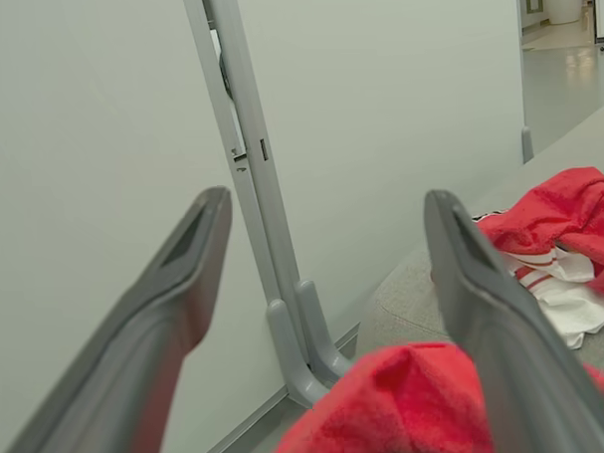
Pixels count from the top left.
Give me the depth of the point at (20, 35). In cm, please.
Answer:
49.1
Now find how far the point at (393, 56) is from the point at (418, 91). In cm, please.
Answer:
10.5
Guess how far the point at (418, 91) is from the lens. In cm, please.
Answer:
97.3
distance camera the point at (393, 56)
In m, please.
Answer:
0.904
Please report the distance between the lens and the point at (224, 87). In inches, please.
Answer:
26.6
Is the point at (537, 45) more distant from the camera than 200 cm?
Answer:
Yes.
